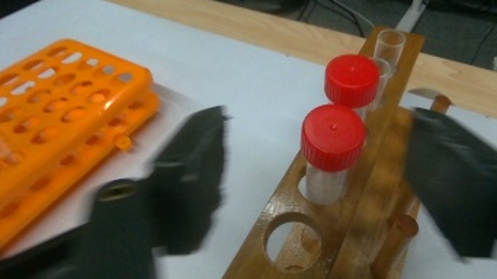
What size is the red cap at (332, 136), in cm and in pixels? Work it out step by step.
Real span ≈ 2.2 cm
Opposite edges: (332, 105), (332, 170)
Apparent span = 170 - 105 = 65 px
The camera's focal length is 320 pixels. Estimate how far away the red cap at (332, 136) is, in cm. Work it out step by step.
Distance from the camera = focal length * real span / apparent span = 320 * 2.2 / 65 = 10.8 cm
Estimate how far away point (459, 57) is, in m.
1.353
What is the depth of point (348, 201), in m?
0.134
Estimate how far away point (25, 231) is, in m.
0.221
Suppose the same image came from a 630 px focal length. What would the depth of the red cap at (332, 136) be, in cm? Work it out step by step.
Distance from the camera = focal length * real span / apparent span = 630 * 2.2 / 65 = 21.3 cm
